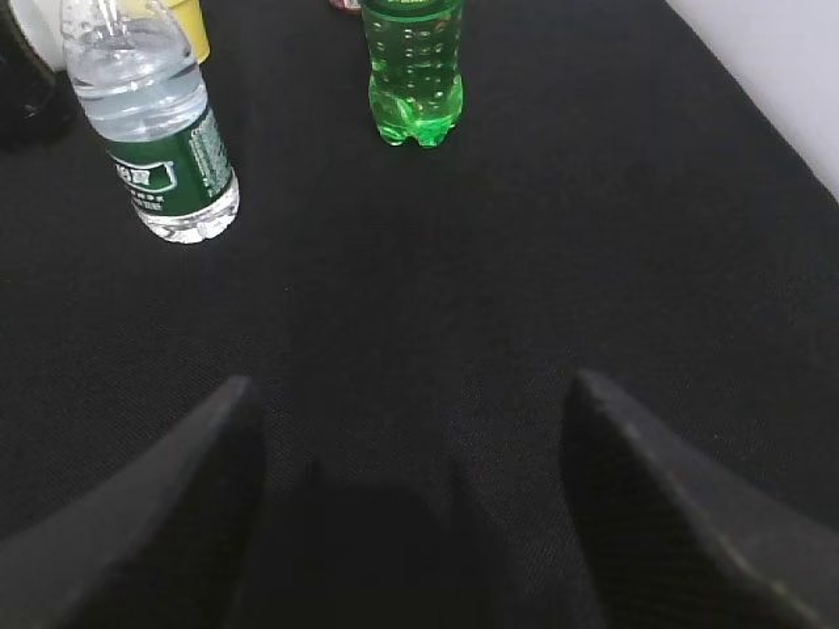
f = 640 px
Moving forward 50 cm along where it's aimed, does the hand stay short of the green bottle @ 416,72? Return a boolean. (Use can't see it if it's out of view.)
false
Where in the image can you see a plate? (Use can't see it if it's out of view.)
can't see it
